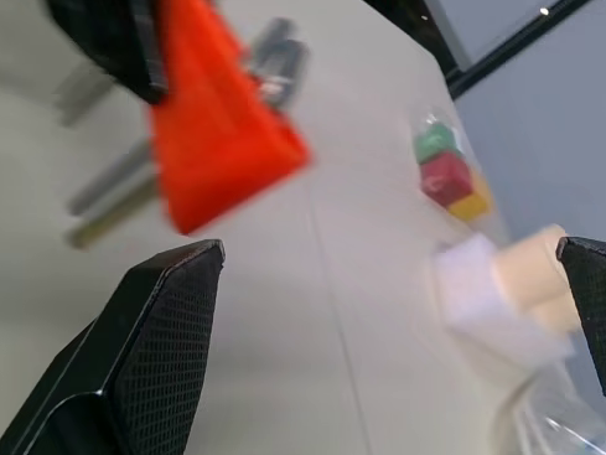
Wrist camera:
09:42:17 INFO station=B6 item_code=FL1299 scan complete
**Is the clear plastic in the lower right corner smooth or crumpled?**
crumpled

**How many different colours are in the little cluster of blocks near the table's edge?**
There are three different colours.

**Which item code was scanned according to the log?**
FL1299

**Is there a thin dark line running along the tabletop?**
Yes, a thin dark line runs along the tabletop.

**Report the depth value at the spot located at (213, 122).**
about 0.106 meters

